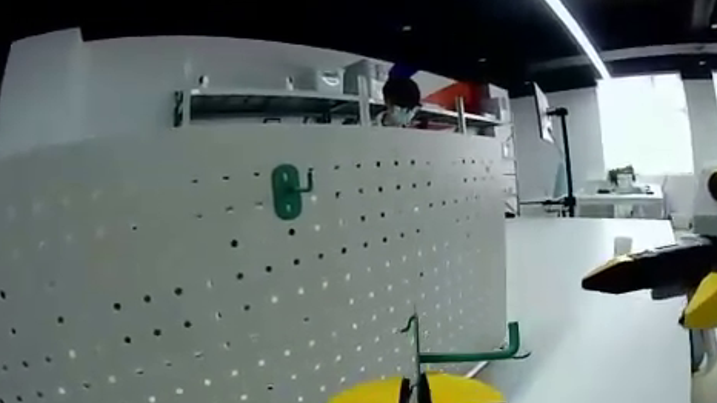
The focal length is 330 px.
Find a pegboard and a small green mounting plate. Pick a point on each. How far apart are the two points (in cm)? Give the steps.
Pegboard: pixel (156, 333), depth: about 17.3 cm
Small green mounting plate: pixel (286, 193), depth: about 25.3 cm
Gap in the image plane: about 13.3 cm
Depth gap = 25.3 - 17.3 = 8.0 cm
Straight-line distance = sqrt(gap in the image plane^2 + depth gap^2) = sqrt(13.3^2 + 8.0^2) = 15.5 cm
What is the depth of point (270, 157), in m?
0.240
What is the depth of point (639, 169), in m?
4.356
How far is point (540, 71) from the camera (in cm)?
476.1
